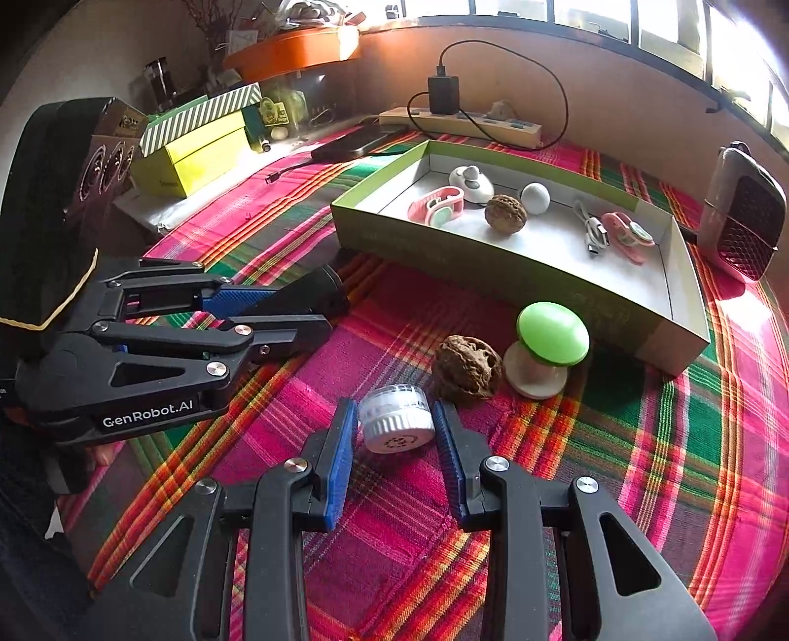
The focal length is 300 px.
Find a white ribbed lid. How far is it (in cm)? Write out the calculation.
Location: (396, 418)
Edge pixels: (361, 426), (430, 411)
Size in the image = √((430 − 361)² + (426 − 411)²) = 71 px
Actual size ≈ 2.6 cm
Depth = focal length × actual size / size in the image = 300 × 2.6 / 71 = 11.0 cm
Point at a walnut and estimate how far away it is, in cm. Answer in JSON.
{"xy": [466, 370], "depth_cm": 11.2}
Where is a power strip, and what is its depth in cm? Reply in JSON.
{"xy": [464, 123], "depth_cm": 35.6}
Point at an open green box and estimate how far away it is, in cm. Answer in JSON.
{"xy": [375, 224], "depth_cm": 17.1}
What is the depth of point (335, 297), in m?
0.15
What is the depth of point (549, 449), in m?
0.11
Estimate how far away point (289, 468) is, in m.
0.07
